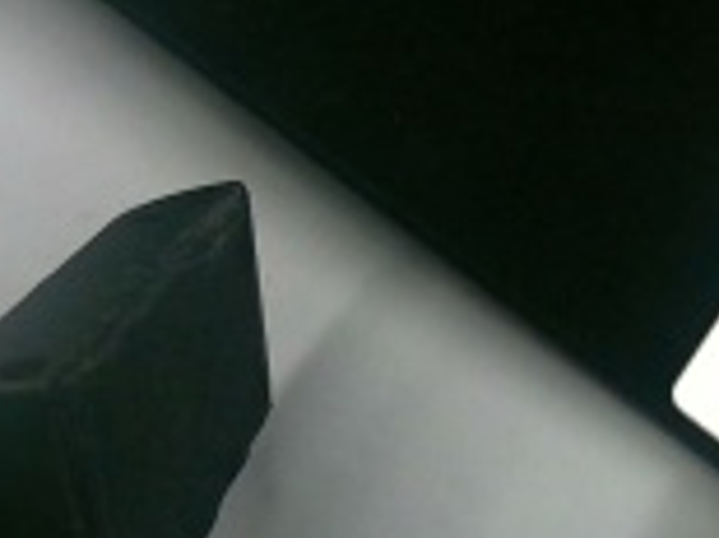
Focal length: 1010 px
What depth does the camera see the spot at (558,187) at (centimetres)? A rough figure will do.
12 cm
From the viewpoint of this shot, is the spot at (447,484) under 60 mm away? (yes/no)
no
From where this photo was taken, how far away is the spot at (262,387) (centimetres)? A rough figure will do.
10 cm
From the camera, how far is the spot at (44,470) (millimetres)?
67 mm
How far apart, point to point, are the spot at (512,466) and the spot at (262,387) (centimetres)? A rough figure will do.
3 cm
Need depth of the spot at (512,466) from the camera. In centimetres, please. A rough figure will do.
11 cm
